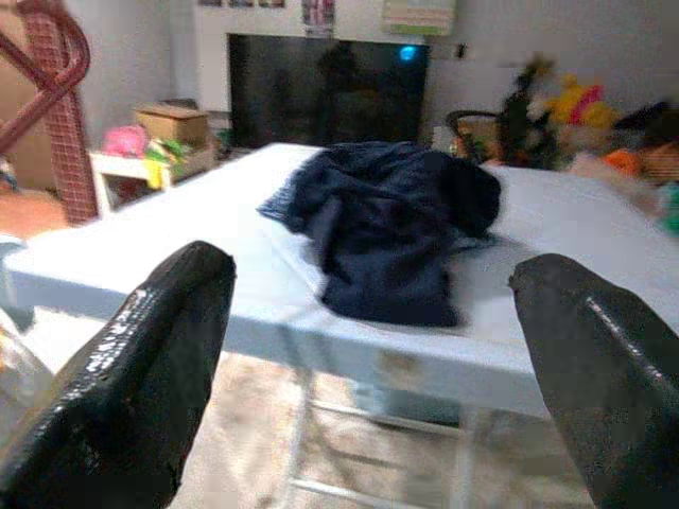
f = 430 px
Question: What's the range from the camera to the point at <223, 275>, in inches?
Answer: 3.5 inches.

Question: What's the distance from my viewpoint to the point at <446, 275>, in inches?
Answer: 14.5 inches.

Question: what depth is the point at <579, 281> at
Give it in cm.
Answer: 8.0 centimetres.

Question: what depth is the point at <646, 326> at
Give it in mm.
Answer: 67 millimetres.

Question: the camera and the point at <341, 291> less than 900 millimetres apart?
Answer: Yes.

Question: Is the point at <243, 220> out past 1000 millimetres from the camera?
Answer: No.

